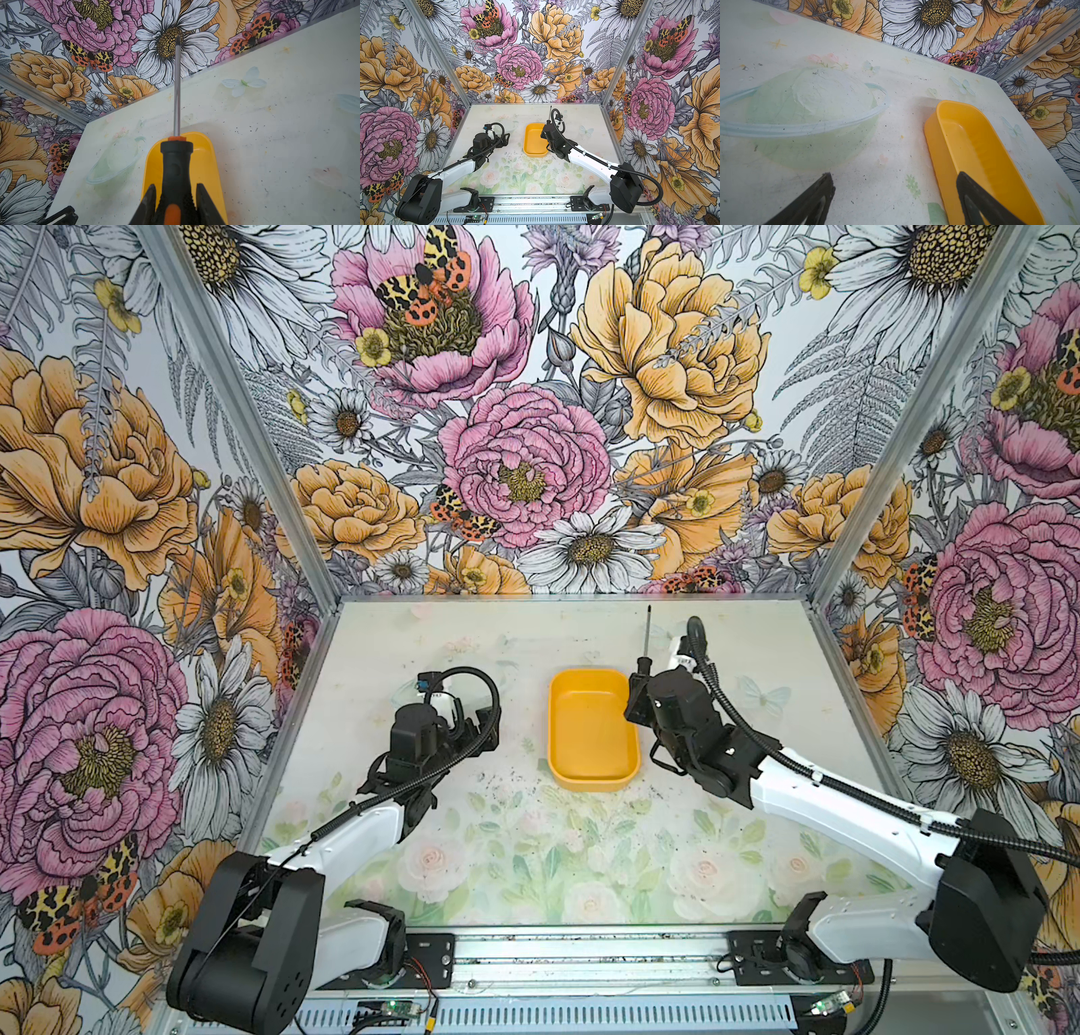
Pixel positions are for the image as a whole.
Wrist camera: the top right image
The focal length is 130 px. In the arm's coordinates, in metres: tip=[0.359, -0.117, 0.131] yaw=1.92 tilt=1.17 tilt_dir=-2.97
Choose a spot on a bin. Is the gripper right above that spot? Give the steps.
Bin: pixel (934, 140)
Going straight down, the gripper lands at: (862, 198)
Error right in the picture ≈ 0.117 m
Error up in the picture ≈ 0.088 m
Picture right, in the arm's axes = (cos(yaw), sin(yaw)) = (cos(1.92), sin(1.92)) = (-0.342, 0.940)
Picture up, in the arm's axes = (-sin(yaw), cos(yaw)) = (-0.940, -0.342)
Move = error right × picture right + error up × picture up = 0.117 × (-0.342, 0.940) + 0.088 × (-0.940, -0.342) = (-0.123, 0.080) m
Target = tip + move = (0.359, -0.117) + (-0.123, 0.080) = (0.236, -0.037) m
Length of the move = √((-0.123)² + 0.080²) = 0.147 m
Lined up (within 0.02 m)? 0.147 ≥ 0.02, so no
